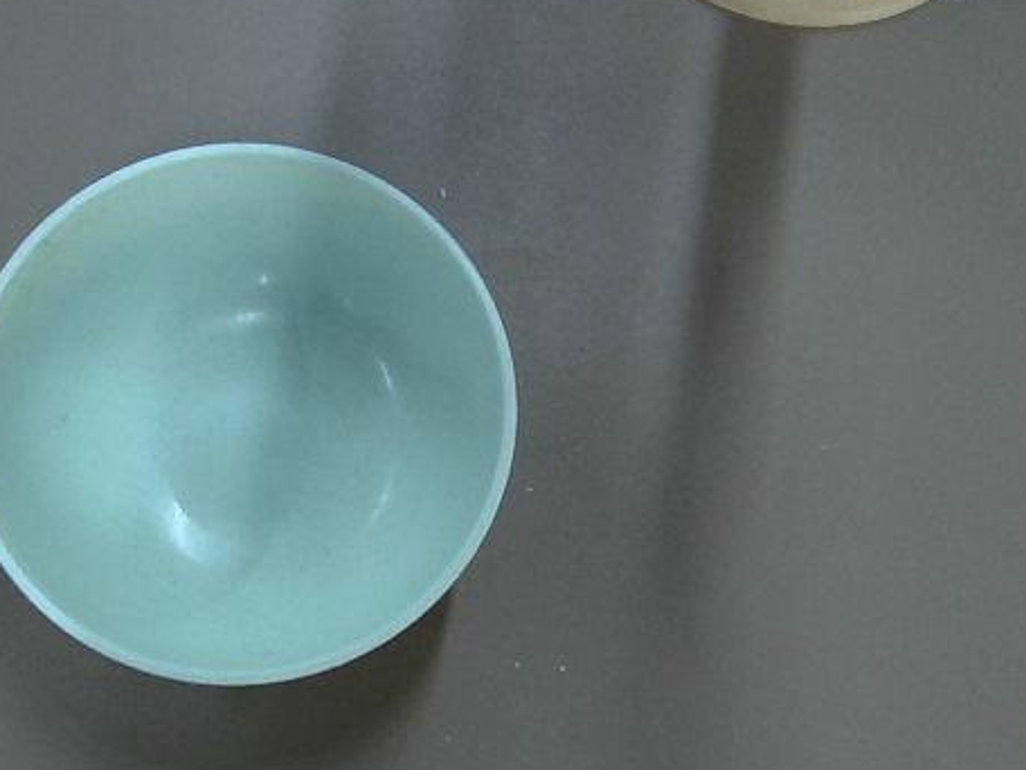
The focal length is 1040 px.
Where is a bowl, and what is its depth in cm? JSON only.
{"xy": [239, 395], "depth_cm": 30.5}
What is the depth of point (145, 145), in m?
0.323
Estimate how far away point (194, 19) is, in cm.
33.1
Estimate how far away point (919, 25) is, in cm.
33.8
